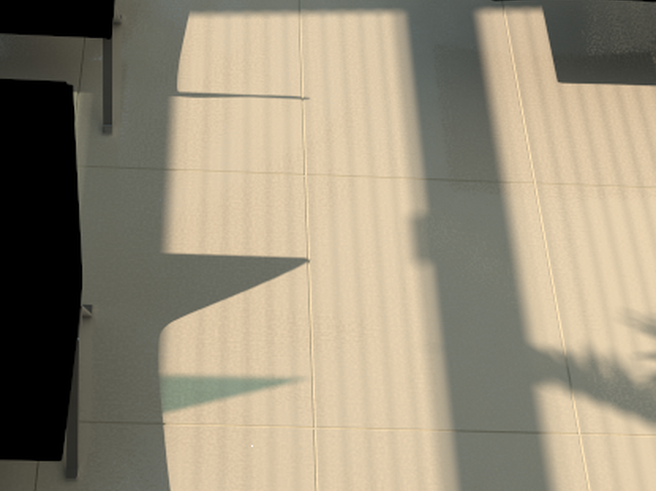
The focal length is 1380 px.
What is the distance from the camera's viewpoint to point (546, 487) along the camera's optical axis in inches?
161

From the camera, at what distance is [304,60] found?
17.8ft

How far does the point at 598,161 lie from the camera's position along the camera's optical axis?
516 centimetres

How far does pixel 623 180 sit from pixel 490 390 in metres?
1.16

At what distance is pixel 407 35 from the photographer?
560 cm

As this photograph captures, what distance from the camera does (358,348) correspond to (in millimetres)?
4413

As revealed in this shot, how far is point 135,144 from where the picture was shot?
5.02 metres

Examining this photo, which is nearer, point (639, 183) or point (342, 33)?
point (639, 183)

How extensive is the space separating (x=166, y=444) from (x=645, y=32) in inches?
110

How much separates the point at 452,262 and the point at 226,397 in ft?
3.19

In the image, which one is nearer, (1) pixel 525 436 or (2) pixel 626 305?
(1) pixel 525 436

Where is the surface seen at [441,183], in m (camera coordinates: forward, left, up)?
(5.00, -0.40, 0.21)

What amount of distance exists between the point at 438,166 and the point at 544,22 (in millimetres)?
1003

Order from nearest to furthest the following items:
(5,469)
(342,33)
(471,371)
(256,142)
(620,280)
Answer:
(5,469)
(471,371)
(620,280)
(256,142)
(342,33)

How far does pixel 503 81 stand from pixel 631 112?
19.5 inches

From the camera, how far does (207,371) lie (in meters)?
4.29

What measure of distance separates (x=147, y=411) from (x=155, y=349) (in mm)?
250

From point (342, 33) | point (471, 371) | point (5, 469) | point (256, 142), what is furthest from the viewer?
point (342, 33)

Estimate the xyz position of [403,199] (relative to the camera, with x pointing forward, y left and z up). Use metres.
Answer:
(4.93, -0.26, 0.15)

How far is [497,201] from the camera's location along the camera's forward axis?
4.96m

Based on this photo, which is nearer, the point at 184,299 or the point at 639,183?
the point at 184,299

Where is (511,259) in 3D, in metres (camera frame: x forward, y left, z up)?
(4.76, -0.62, -0.05)

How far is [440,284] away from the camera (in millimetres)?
4643
